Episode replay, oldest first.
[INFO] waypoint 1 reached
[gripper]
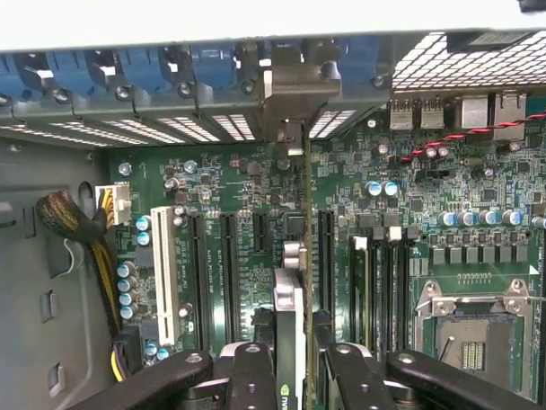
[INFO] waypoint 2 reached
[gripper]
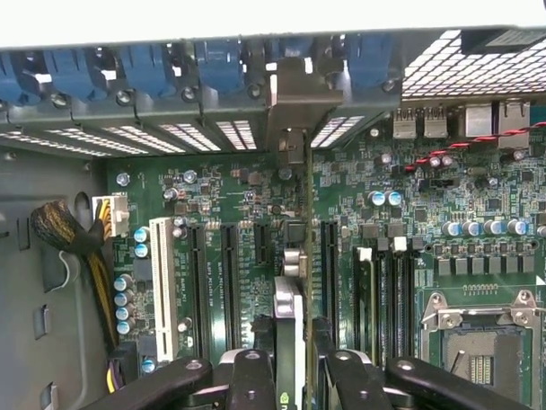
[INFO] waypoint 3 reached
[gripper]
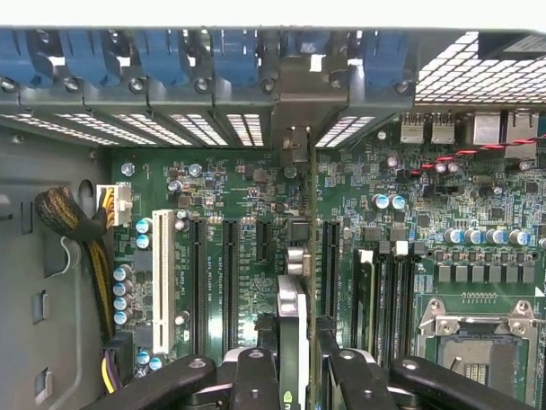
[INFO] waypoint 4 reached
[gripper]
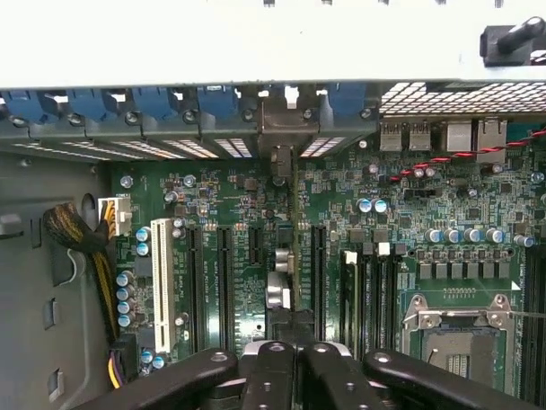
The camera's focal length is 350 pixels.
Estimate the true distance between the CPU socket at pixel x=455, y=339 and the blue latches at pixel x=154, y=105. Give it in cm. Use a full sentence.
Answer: The straight-line distance between the CPU socket at pixel x=455, y=339 and the blue latches at pixel x=154, y=105 is 23.7 cm.
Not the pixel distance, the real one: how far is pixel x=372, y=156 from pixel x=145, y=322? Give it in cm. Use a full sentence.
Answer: The direct distance between pixel x=372, y=156 and pixel x=145, y=322 works out to 18.8 cm.
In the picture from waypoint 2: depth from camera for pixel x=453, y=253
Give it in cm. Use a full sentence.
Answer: The z-distance from the camera to pixel x=453, y=253 is 22.0 cm.
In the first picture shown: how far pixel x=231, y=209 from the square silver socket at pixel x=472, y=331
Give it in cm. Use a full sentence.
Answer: The distance of pixel x=231, y=209 from the square silver socket at pixel x=472, y=331 is about 17.5 cm.
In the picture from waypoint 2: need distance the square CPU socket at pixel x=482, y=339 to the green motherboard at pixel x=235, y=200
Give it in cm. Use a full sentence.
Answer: The vector from the square CPU socket at pixel x=482, y=339 to the green motherboard at pixel x=235, y=200 has a length of 17.9 cm.
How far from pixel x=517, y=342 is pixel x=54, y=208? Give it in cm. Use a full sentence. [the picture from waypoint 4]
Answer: Between pixel x=54, y=208 and pixel x=517, y=342, the distance is 29.7 cm.
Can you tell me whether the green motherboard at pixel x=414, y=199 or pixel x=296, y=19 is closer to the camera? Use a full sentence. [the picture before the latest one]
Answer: Of the green motherboard at pixel x=414, y=199 and pixel x=296, y=19, the one in front from the camera's view is pixel x=296, y=19.
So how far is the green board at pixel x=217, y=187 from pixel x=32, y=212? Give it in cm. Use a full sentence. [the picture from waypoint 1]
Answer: Going straight from the green board at pixel x=217, y=187 to pixel x=32, y=212 covers 9.9 cm.
